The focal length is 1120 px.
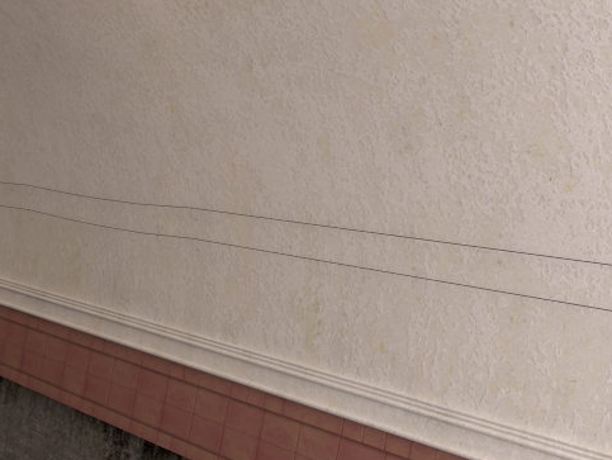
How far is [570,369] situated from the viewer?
19.8 ft

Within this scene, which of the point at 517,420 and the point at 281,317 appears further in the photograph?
the point at 281,317

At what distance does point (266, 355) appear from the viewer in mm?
7872

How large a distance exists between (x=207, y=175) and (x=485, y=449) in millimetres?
3081

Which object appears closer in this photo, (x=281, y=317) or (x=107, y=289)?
(x=281, y=317)

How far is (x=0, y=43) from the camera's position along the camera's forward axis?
9.71 metres

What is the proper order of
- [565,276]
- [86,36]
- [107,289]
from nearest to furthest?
[565,276] < [86,36] < [107,289]

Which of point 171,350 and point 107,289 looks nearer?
point 171,350

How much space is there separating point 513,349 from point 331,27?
83.0 inches

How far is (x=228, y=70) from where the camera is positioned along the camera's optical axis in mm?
7565

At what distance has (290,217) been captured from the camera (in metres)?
7.67

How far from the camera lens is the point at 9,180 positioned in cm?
1085

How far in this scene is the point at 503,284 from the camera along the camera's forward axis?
634 centimetres

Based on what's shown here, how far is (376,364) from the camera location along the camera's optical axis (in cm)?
709

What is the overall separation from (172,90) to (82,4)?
930mm

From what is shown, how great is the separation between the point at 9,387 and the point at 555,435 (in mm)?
6404

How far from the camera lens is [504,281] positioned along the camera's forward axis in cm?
633

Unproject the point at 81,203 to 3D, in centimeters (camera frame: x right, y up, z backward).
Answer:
(-198, 24, -984)

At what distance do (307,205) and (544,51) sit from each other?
7.63ft

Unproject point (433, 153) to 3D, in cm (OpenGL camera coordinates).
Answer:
(72, 43, -651)

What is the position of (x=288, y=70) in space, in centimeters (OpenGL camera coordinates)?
(-12, 99, -711)

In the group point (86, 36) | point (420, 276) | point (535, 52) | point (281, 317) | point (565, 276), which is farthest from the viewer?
point (86, 36)

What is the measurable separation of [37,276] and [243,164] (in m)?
3.45
